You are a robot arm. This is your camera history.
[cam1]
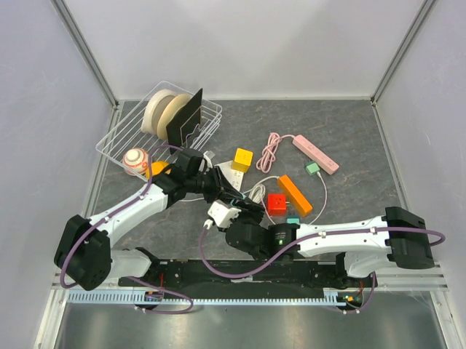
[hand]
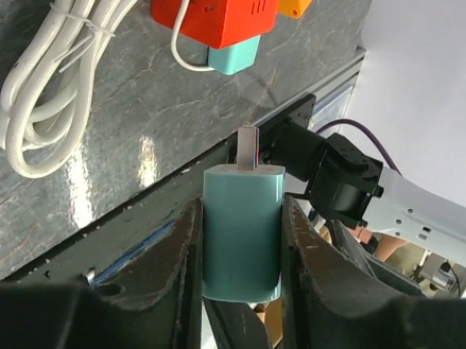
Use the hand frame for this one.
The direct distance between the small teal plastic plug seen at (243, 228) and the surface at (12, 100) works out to 131 mm.
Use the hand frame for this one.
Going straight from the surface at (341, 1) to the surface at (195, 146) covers 294 mm.
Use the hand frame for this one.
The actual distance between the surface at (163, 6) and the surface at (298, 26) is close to 240 mm.
